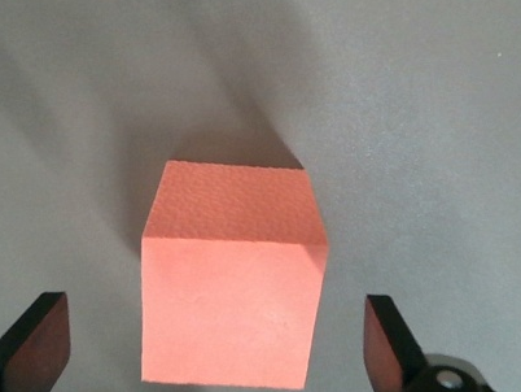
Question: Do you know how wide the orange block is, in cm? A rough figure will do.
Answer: 6 centimeters

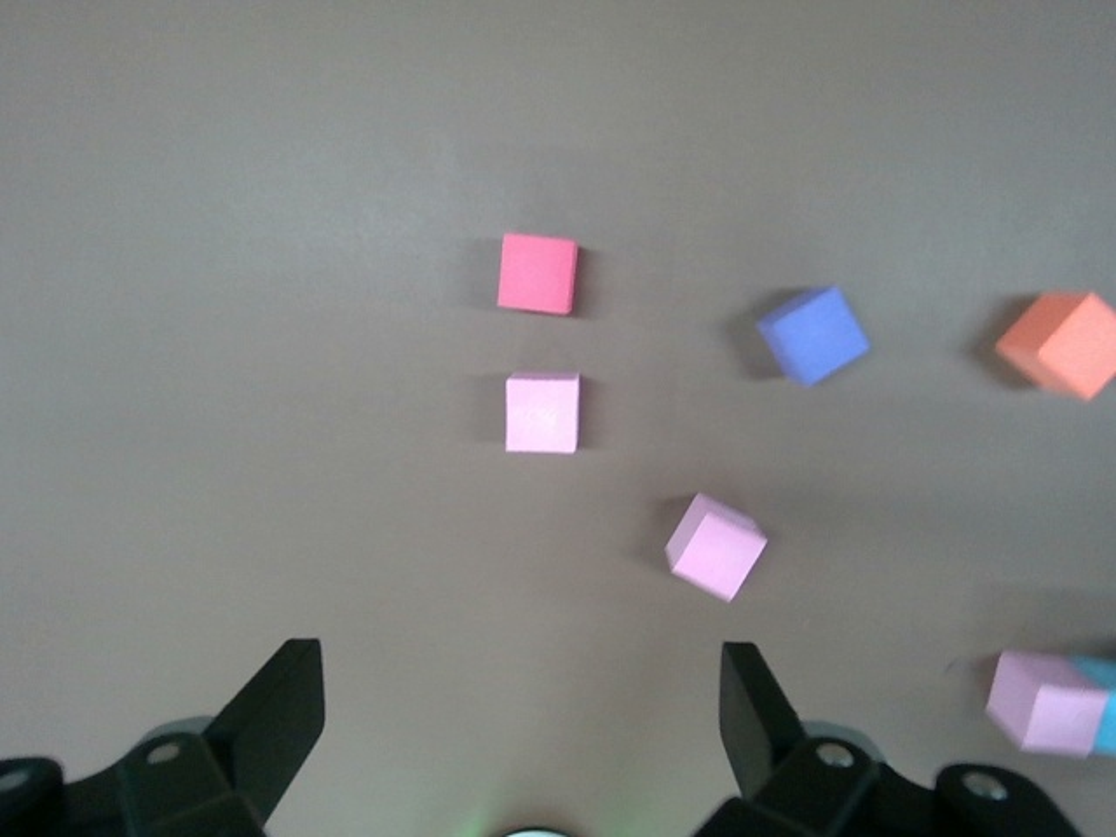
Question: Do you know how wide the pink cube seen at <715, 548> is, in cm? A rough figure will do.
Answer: 7 centimeters

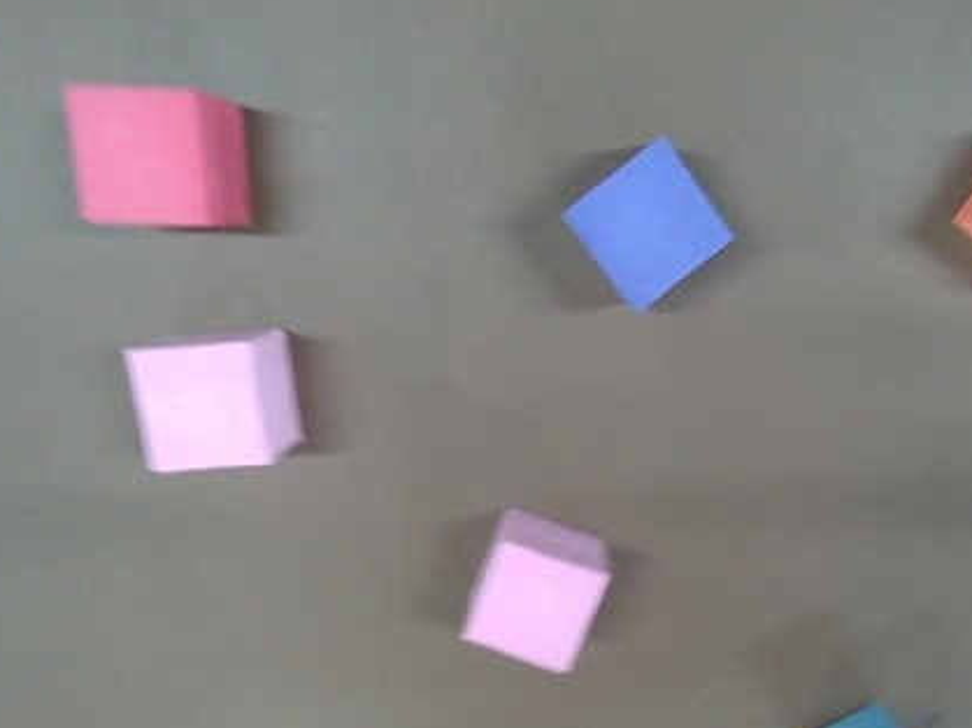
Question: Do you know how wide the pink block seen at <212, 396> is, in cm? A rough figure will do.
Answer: 8 centimeters

